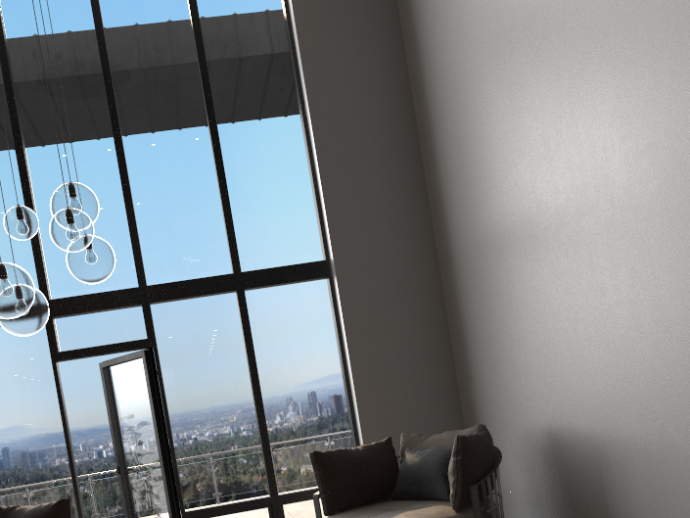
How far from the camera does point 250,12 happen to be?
840 cm

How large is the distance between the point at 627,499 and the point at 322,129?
4414 millimetres

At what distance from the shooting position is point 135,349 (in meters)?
7.55

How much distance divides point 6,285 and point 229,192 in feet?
15.1

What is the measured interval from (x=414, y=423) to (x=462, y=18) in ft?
10.9

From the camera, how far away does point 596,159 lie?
5.01 meters

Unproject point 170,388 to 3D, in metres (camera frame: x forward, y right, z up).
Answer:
(7.64, -1.58, -1.15)

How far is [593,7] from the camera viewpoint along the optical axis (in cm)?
492

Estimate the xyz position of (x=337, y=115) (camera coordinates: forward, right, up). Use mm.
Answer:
(8082, -78, 1257)

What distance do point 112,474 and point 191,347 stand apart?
17823mm

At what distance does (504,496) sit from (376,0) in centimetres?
458

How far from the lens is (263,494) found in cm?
761

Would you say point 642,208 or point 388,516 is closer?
point 642,208

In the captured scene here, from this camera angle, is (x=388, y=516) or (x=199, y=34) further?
(x=199, y=34)

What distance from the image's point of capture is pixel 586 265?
5215 millimetres

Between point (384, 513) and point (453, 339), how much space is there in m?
2.40

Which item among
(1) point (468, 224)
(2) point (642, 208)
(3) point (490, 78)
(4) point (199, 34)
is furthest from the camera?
(4) point (199, 34)

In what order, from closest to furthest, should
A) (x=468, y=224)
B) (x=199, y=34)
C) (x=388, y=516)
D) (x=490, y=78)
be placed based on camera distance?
(x=388, y=516) → (x=490, y=78) → (x=468, y=224) → (x=199, y=34)

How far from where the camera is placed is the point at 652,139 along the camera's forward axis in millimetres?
4453

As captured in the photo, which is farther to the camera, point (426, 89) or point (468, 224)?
point (426, 89)

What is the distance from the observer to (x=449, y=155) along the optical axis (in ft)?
24.3

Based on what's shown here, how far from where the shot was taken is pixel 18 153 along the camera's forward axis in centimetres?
769

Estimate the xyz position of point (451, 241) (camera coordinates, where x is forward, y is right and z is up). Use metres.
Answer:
(7.58, 0.91, 0.14)
